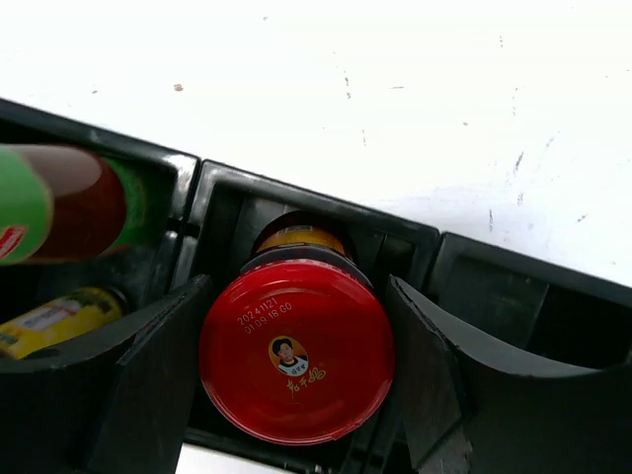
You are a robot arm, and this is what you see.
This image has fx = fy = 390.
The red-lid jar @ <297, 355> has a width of 0.060 m.
